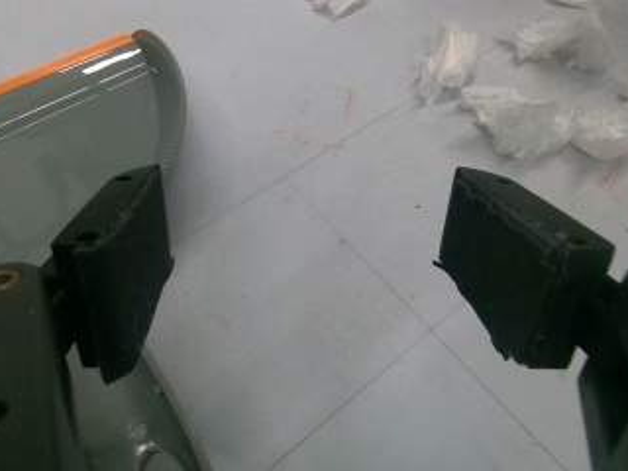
Query: Any idea how far the point at [568, 22] is from the point at [409, 203]? (in meters) Roughly is fine. Tell me briefly.
Result: 0.15 meters
Query: What is the distance between the point at [609, 144] and the point at [434, 240], measured point to point? (in meters) Roughly is fine. Tell me briefly.
Result: 0.11 meters
Query: Need depth of the point at [434, 240] from the camera. (in meters) Roughly is fine. Answer in a sentence.
Result: It's 0.19 meters away.
Query: Is the point at [409, 203] or is the point at [546, 283] the farther one from the camera? Answer in a sentence.
Result: The point at [409, 203] is more distant.
Query: What's the distance to the point at [340, 26] from the camera position? (in meters) Roughly is fine. Tell me briefly.
Result: 0.26 meters or so.
Query: Depth to the point at [609, 144], please. (in meters) Roughly is fine. Tell me briefly.
Result: 0.21 meters.
Query: how far between the point at [546, 283] and the point at [291, 220]
(in meters) Roughly is fine. Tell me briefly.
Result: Straight line: 0.12 meters.
